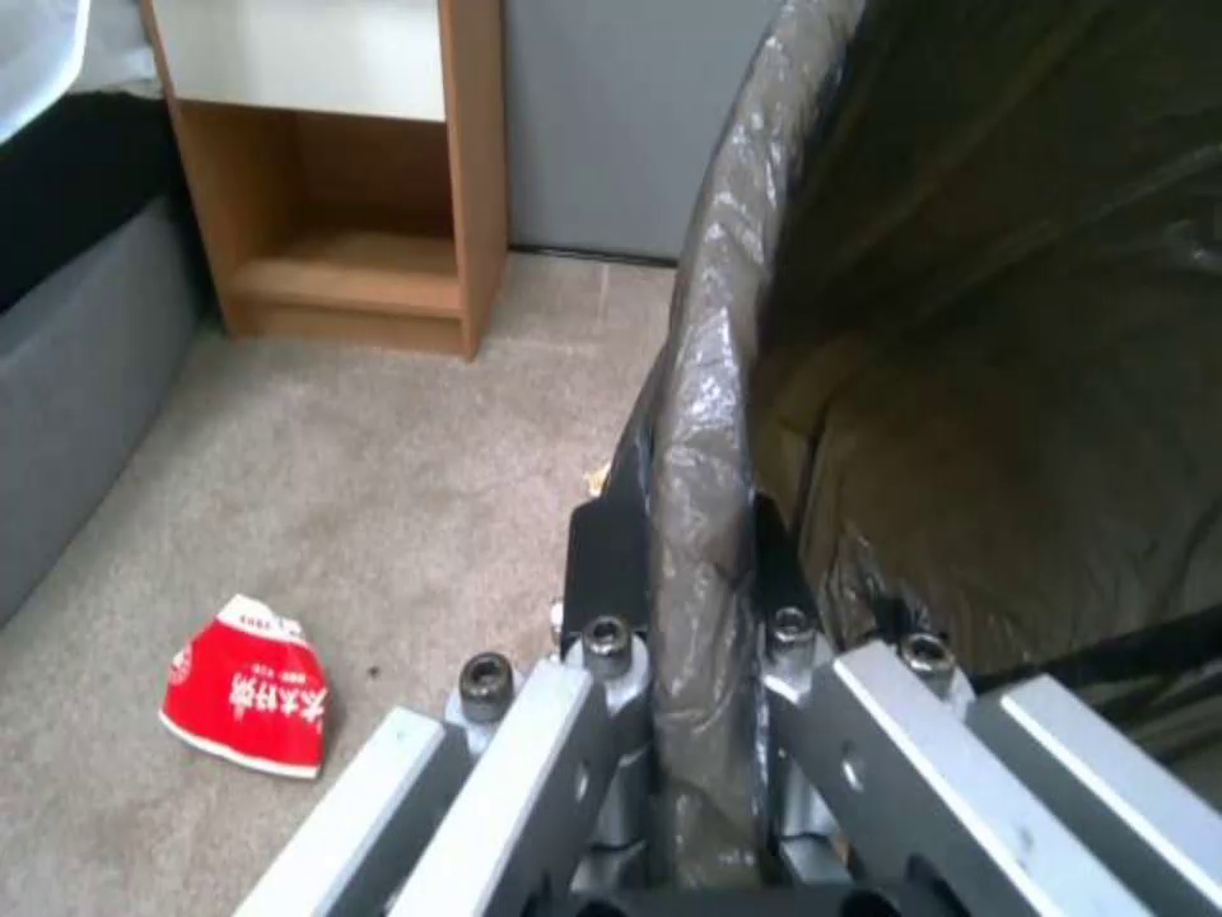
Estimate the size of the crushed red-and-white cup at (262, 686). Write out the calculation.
Real span ≈ 15.1 cm
Opposite edges: (173, 657), (324, 707)
Apparent span = √((324 − 173)² + (707 − 657)²) = 159 px
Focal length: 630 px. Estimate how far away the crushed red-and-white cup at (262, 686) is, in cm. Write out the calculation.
Distance = focal length × real span / apparent span = 630 × 15.1 / 159 = 59.8 cm
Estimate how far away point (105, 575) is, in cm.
69.0
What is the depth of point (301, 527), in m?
0.75
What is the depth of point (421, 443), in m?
0.86
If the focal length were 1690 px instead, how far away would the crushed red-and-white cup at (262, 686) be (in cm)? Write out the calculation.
Distance = focal length × real span / apparent span = 1690 × 15.1 / 159 = 160.5 cm
